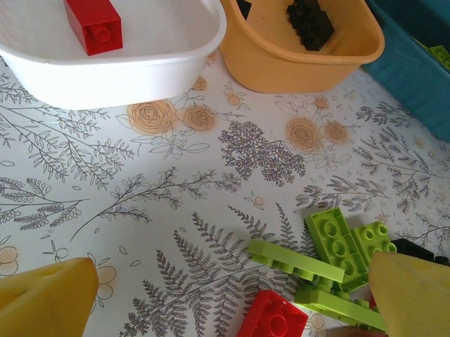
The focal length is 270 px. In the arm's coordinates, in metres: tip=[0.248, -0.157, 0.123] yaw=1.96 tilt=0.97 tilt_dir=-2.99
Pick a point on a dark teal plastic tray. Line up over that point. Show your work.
Dark teal plastic tray: pixel (405, 69)
Going straight down, the gripper lands at: (181, 289)
Error right in the picture ≈ 0.231 m
Error up in the picture ≈ 0.226 m
Picture right, in the arm's axes = (cos(yaw), sin(yaw)) = (cos(1.96), sin(1.96)) = (-0.379, 0.925)
Picture up, in the arm's axes = (-sin(yaw), cos(yaw)) = (-0.925, -0.379)
Move = error right · picture right + error up · picture up = 0.231 · (-0.379, 0.925) + 0.226 · (-0.925, -0.379) = (-0.297, 0.128) m
Goal = tip + move = (0.248, -0.157) + (-0.297, 0.128) = (-0.049, -0.029) m
Length of the move = √((-0.297)² + 0.128²) = 0.323 m
Lined up before the move (within 0.02 m)? 0.323 ≥ 0.02, so no
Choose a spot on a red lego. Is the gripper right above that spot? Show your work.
Red lego: pixel (272, 317)
Going straight down, the gripper lands at: (181, 289)
Error right in the picture ≈ 0.056 m
Error up in the picture ≈ -0.018 m
Picture right, in the arm's axes = (cos(yaw), sin(yaw)) = (cos(1.96), sin(1.96)) = (-0.379, 0.925)
Picture up, in the arm's axes = (-sin(yaw), cos(yaw)) = (-0.925, -0.379)
Move = error right · picture right + error up · picture up = 0.056 · (-0.379, 0.925) + (-0.018) · (-0.925, -0.379) = (-0.005, 0.059) m
Goal = tip + move = (0.248, -0.157) + (-0.005, 0.059) = (0.243, -0.098) m
Length of the move = √((-0.005)² + 0.059²) = 0.059 m
Lined up (within 0.02 m)? 0.059 ≥ 0.02, so no
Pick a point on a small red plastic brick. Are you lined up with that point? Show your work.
Small red plastic brick: pixel (94, 20)
Going straight down, the gripper lands at: (181, 289)
Error right in the picture ≈ -0.087 m
Error up in the picture ≈ 0.189 m
Picture right, in the arm's axes = (cos(yaw), sin(yaw)) = (cos(1.96), sin(1.96)) = (-0.379, 0.925)
Picture up, in the arm's axes = (-sin(yaw), cos(yaw)) = (-0.925, -0.379)
Move = error right · picture right + error up · picture up = -0.087 · (-0.379, 0.925) + 0.189 · (-0.925, -0.379) = (-0.142, -0.152) m
Goal = tip + move = (0.248, -0.157) + (-0.142, -0.152) = (0.106, -0.309) m
Length of the move = √((-0.142)² + (-0.152)²) = 0.208 m
Lined up (within 0.02 m)? 0.208 ≥ 0.02, so no
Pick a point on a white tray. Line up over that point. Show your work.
White tray: pixel (171, 35)
Going straight down, the gripper lands at: (181, 289)
Error right in the picture ≈ -0.028 m
Error up in the picture ≈ 0.231 m
Picture right, in the arm's axes = (cos(yaw), sin(yaw)) = (cos(1.96), sin(1.96)) = (-0.379, 0.925)
Picture up, in the arm's axes = (-sin(yaw), cos(yaw)) = (-0.925, -0.379)
Move = error right · picture right + error up · picture up = -0.028 · (-0.379, 0.925) + 0.231 · (-0.925, -0.379) = (-0.203, -0.113) m
Goal = tip + move = (0.248, -0.157) + (-0.203, -0.113) = (0.045, -0.270) m
Length of the move = √((-0.203)² + (-0.113)²) = 0.232 m
Lined up before the move (within 0.02 m)? 0.232 ≥ 0.02, so no
